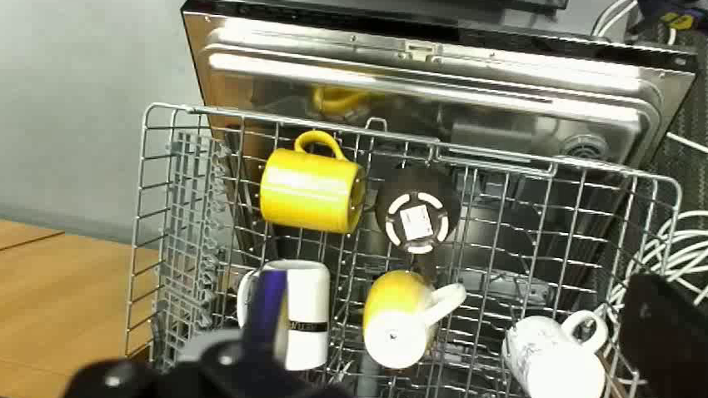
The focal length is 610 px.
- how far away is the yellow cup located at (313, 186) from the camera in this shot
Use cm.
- 67.4 cm.
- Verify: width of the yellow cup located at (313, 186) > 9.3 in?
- No.
